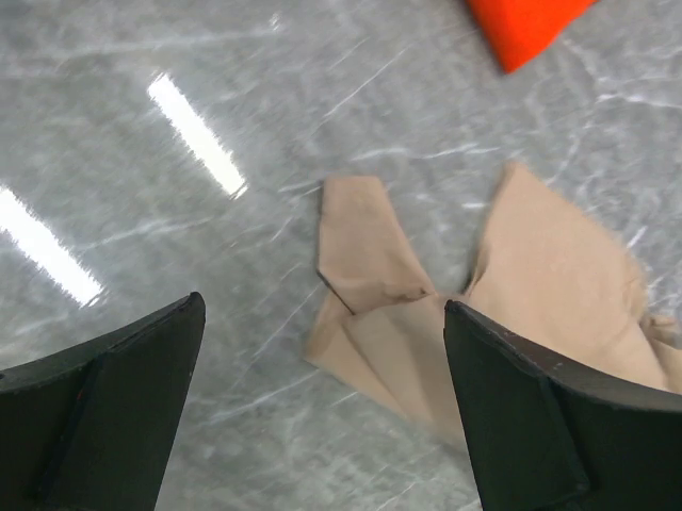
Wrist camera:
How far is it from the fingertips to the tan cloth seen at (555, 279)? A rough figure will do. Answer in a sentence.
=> Measured at the fingertips, my distance to the tan cloth seen at (555, 279) is 12 inches.
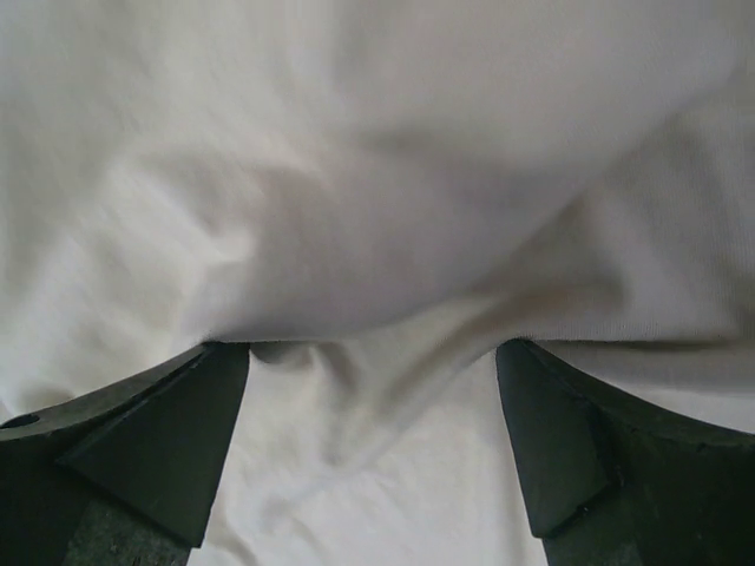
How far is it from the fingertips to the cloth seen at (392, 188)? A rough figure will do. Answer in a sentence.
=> Measured at the fingertips, my distance to the cloth seen at (392, 188) is 2 inches.
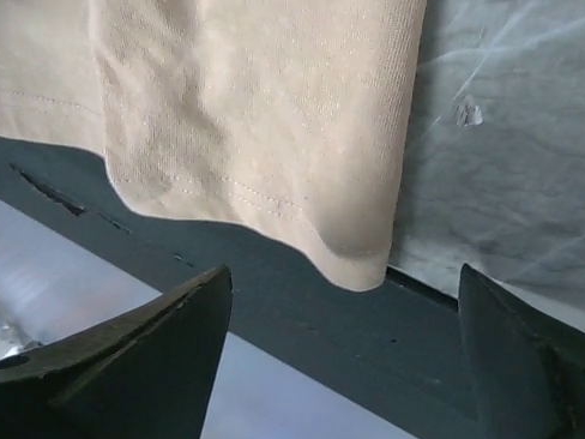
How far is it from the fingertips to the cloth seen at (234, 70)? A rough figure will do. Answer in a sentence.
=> Measured at the fingertips, my distance to the cloth seen at (234, 70) is 3 inches.
